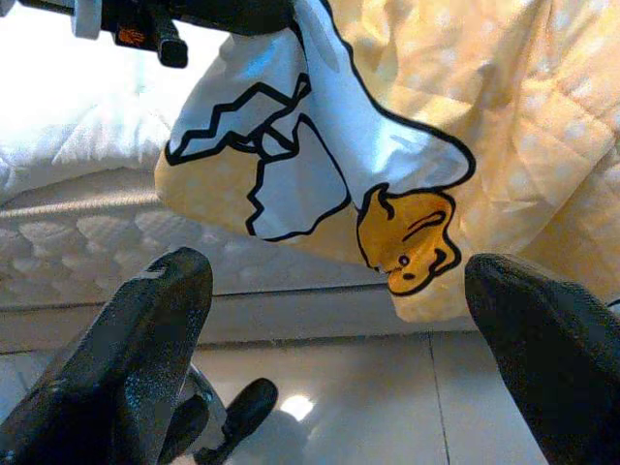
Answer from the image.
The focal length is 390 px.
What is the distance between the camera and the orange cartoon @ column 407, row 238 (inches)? 14 in.
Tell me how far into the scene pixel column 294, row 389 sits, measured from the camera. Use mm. Roughly 750 mm from the viewpoint.
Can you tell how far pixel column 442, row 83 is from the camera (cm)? It's about 28 cm away.
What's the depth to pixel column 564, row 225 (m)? Its depth is about 0.29 m.
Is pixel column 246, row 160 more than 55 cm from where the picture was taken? no
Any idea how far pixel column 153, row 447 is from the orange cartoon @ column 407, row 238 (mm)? Estimated: 312 mm.
